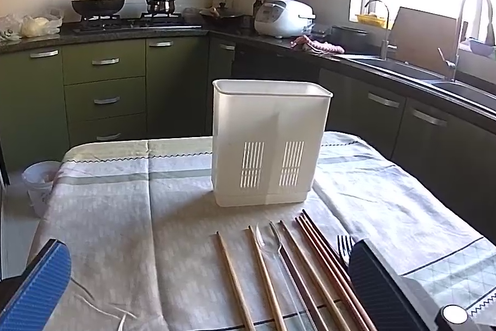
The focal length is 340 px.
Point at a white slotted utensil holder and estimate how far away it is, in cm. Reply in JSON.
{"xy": [268, 145], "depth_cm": 40.7}
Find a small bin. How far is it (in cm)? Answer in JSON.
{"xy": [39, 180], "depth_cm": 151.8}
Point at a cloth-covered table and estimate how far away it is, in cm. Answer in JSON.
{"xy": [124, 229], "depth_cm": 39.0}
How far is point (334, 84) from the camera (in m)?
1.195
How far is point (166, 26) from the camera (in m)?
1.924
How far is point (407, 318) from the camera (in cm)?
6.8
